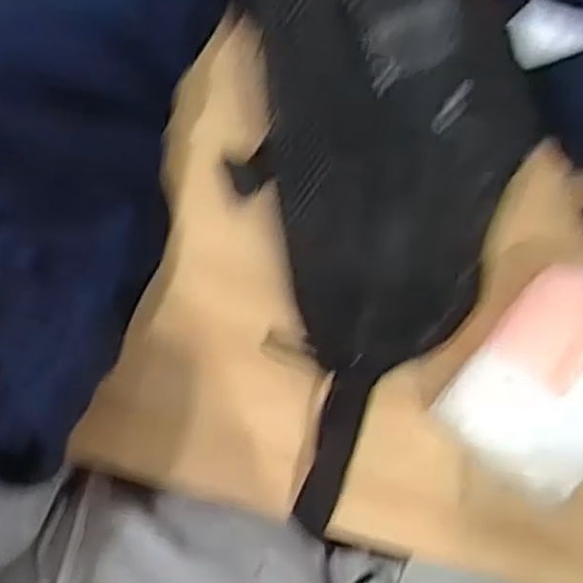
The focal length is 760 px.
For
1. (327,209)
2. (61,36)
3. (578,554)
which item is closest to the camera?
(61,36)

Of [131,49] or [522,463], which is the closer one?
[131,49]

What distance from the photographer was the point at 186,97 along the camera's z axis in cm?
45.9

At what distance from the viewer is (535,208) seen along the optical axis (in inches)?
20.72

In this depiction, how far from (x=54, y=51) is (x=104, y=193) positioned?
0.07 m

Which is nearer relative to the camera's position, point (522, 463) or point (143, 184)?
point (143, 184)

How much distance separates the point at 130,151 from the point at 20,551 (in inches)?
9.53

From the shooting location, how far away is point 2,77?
356 mm

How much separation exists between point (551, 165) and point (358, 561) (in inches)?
11.20

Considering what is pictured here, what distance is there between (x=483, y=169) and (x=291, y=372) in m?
0.15

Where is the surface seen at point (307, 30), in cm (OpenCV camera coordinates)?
(0.4, -14.2, 44.3)

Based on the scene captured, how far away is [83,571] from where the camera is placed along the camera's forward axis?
45.4 cm

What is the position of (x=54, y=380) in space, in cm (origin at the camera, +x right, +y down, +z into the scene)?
(-11.8, 4.4, 35.9)

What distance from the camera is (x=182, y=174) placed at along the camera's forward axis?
45.6cm

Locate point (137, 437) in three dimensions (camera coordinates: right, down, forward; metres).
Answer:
(-0.095, 0.090, 0.450)

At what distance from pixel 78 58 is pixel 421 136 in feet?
0.59

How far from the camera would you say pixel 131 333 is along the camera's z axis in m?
0.45

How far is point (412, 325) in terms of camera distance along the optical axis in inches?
17.90

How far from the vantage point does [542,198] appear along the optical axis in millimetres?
528

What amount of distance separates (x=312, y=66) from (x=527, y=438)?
24.7 cm

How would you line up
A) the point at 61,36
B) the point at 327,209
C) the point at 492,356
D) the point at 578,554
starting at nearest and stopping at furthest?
the point at 61,36, the point at 327,209, the point at 492,356, the point at 578,554

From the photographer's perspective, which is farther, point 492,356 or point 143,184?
point 492,356

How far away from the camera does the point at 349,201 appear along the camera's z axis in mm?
433
